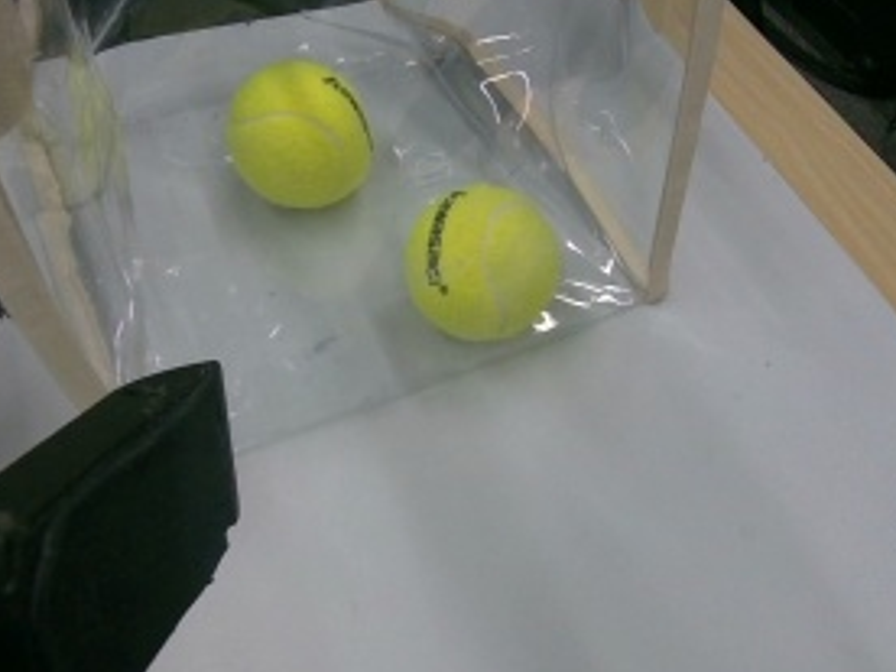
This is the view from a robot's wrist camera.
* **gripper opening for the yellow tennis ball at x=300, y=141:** 0.062 m
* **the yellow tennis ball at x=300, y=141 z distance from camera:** 0.311 m
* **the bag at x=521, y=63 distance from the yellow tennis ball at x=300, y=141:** 0.169 m
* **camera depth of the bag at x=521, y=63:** 0.423 m
